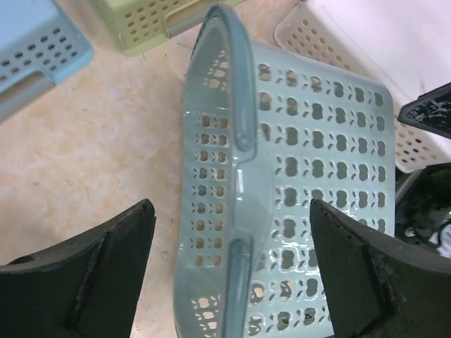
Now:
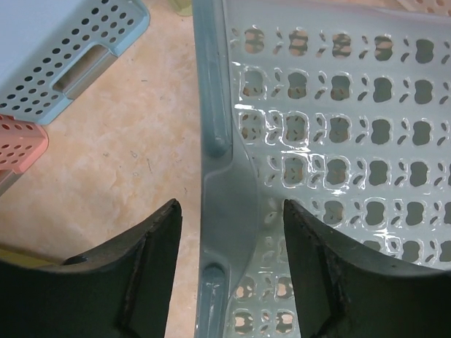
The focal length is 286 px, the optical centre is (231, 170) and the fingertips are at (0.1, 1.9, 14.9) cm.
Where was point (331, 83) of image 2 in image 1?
[312, 107]
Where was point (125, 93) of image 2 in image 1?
[63, 121]
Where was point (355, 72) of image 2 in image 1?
[325, 102]
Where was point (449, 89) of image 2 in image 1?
[374, 120]
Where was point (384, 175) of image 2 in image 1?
[345, 172]
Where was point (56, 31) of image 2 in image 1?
out of view
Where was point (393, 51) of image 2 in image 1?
[344, 92]
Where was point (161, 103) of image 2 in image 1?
[103, 131]
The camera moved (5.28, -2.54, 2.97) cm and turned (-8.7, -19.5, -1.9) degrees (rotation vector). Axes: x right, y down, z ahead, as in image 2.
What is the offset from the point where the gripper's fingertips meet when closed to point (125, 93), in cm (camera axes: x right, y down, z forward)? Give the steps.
Match in image 1: (63, 121)
Lens distortion: small
With the camera's turn undone = (63, 121) rotated by (8.7, 19.5, 1.9) degrees = (174, 80)
Shift in x = 174 - 125 = 49 px
Pixels from centre = 174 - 231 = -57 px
Depth = (focal length * move right - pixels from centre * move ahead) / shift = (286 * 5.28 - (-57) * 2.97) / 49 = (1510.08 - (-169.29)) / 49 = 1679.37 / 49 = 34.3 cm
Right of the camera ≈ -12.8 cm
Down from the camera ≈ -9.4 cm
Offset = (right, down, depth) - fingertips = (-12.8, -9.4, 34.3) - (0.1, 1.9, 14.9) = (-12.9, -11.3, 19.4) cm
Between the fingers? no
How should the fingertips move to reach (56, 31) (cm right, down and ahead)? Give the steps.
Match in image 1: out of view, so can't triangulate
Depth ≈ 27.2 cm
Right of the camera ≈ -16.9 cm
Down from the camera ≈ -13.5 cm
Offset = (right, down, depth) - fingertips = (-16.9, -13.5, 27.2) - (0.1, 1.9, 14.9) = (-17.0, -15.4, 12.3) cm
Between the fingers? no
